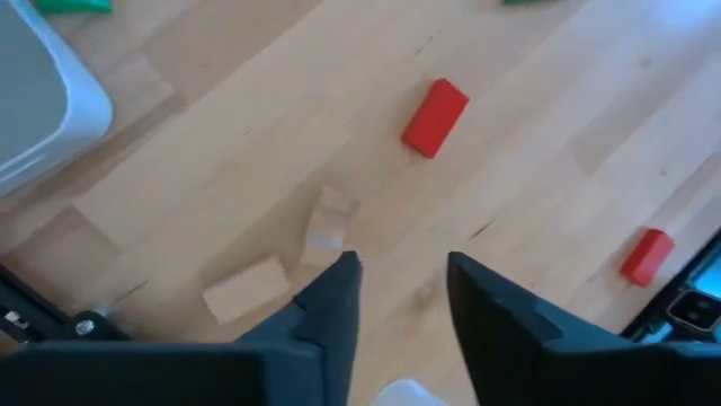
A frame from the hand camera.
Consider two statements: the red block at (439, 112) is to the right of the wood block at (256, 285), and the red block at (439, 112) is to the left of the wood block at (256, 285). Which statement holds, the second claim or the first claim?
the first claim
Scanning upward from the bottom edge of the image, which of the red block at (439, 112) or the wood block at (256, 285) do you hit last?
the red block
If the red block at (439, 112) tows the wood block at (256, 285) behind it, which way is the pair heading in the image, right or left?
right
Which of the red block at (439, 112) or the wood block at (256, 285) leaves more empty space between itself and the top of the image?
the wood block
